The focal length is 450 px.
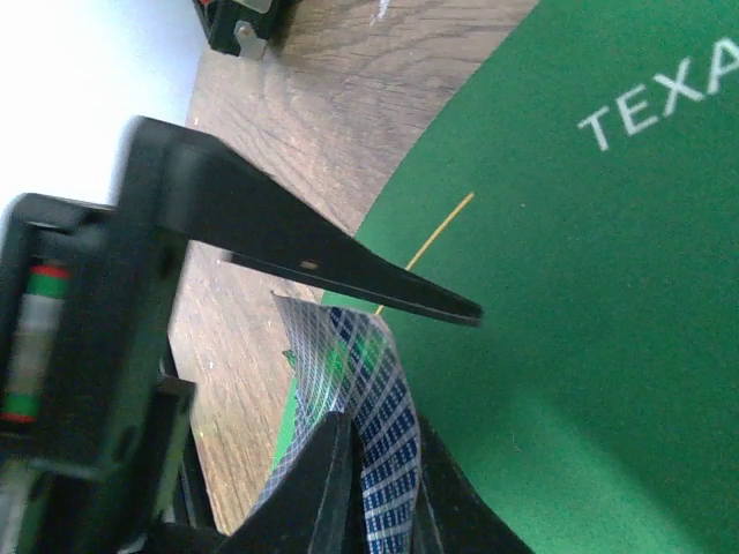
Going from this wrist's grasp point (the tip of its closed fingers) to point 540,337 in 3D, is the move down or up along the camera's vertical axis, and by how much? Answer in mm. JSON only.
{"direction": "up", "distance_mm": 19}

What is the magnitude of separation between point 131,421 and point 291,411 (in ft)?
0.438

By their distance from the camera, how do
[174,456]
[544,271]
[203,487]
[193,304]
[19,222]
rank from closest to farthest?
1. [19,222]
2. [544,271]
3. [174,456]
4. [203,487]
5. [193,304]

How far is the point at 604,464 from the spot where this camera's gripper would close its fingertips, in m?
0.053

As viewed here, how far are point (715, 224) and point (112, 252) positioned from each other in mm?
116

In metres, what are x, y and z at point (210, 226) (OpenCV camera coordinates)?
(-0.030, -0.009, 0.085)

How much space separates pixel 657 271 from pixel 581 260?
0.018 meters

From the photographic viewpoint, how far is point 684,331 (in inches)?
3.58

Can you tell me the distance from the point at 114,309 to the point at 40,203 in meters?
0.025

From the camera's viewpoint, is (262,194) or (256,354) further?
(256,354)

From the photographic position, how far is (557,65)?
12.1 centimetres

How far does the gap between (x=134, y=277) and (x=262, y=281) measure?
0.632ft

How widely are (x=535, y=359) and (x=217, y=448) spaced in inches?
10.46

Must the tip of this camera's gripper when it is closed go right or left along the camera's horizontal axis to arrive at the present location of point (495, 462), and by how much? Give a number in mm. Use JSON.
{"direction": "right", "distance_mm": 34}

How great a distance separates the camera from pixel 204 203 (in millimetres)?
84

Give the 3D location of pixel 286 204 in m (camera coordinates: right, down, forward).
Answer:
(-0.016, -0.015, 0.091)

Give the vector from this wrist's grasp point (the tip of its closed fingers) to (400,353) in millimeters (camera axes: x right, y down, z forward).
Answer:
(10, -7, 67)

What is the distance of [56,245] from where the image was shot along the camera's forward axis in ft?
0.270

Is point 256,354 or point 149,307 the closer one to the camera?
point 149,307

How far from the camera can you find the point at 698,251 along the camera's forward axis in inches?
3.56

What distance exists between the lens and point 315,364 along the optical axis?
113 mm

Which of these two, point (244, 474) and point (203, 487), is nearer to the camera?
point (244, 474)

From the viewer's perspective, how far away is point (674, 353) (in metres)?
0.092

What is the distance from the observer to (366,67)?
20.4 centimetres

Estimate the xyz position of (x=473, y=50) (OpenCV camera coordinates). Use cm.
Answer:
(3.6, -7.6, 15.0)

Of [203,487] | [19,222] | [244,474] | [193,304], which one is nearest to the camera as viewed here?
[19,222]

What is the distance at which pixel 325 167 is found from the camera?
0.742 ft
